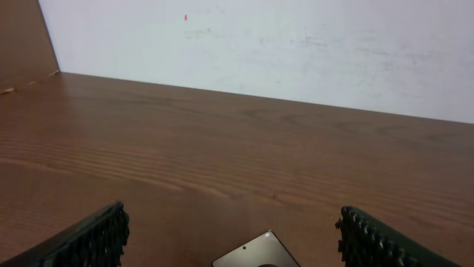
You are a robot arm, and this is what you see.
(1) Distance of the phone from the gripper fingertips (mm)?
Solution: 177 millimeters
